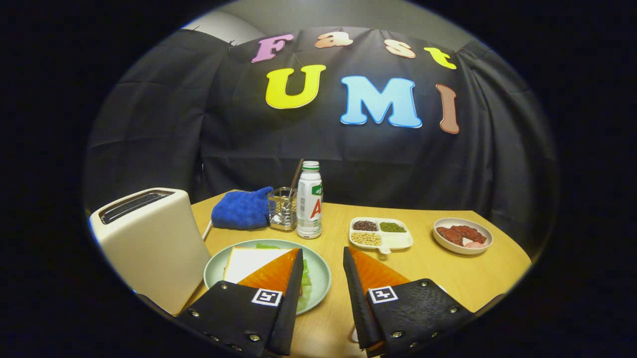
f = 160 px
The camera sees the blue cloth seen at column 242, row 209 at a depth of 40 centimetres.
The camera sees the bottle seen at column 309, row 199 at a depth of 35 centimetres.
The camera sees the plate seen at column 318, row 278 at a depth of 22 centimetres.
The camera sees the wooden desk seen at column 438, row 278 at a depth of 20 centimetres.
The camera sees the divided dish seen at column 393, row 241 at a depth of 34 centimetres.
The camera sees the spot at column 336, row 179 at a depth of 68 centimetres.
